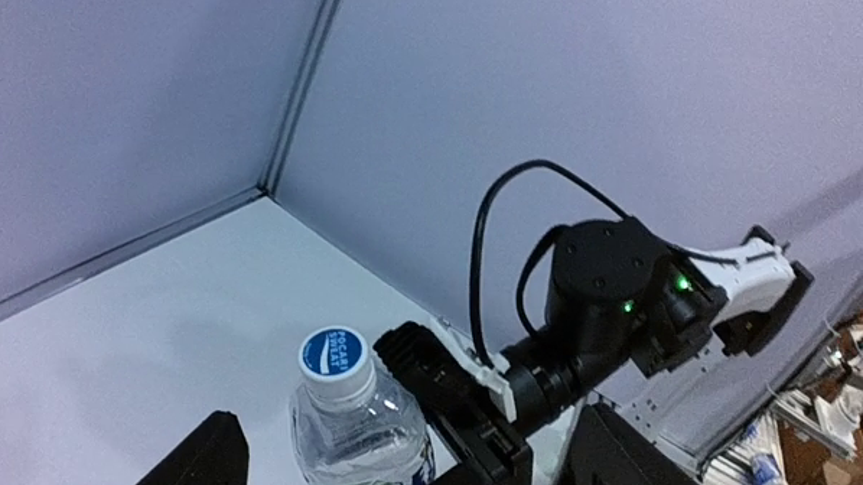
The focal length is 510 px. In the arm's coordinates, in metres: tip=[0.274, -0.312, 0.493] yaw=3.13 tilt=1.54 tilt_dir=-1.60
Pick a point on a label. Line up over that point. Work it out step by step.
Label: pixel (332, 351)
Going straight down, the gripper lands: below the picture
Offset right in the picture ≈ -0.001 m
Offset up in the picture ≈ 0.094 m
Picture right, in the arm's axes = (cos(yaw), sin(yaw)) = (cos(3.13), sin(3.13)) = (-1.000, 0.012)
Picture up, in the arm's axes = (-sin(yaw), cos(yaw)) = (-0.012, -1.000)
Move = offset right × picture right + offset up × picture up = -0.001 × (-1.000, 0.012) + 0.094 × (-0.012, -1.000) = (0.000, -0.094) m
New position = tip + move = (0.274, -0.312) + (0.000, -0.094) = (0.274, -0.406) m
Distance to move = √(0.000² + (-0.094)²) = 0.094 m
Already lined up (within 0.02 m)? 0.094 ≥ 0.02, so no
